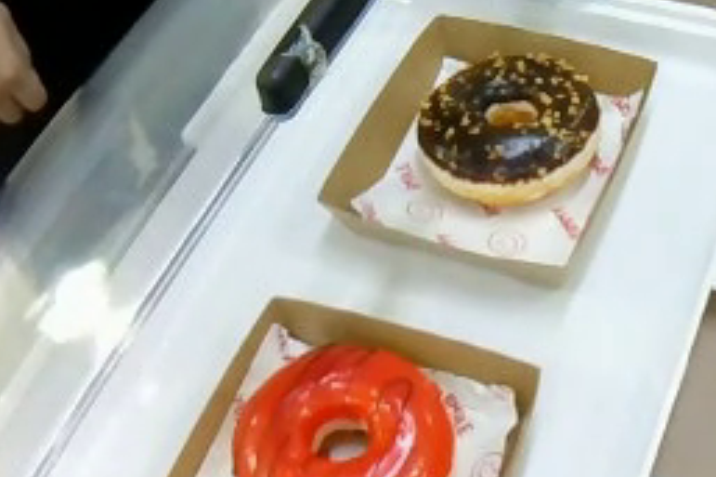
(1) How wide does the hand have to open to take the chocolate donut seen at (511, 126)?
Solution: 0.090 metres
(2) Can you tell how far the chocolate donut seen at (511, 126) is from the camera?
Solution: 0.513 metres
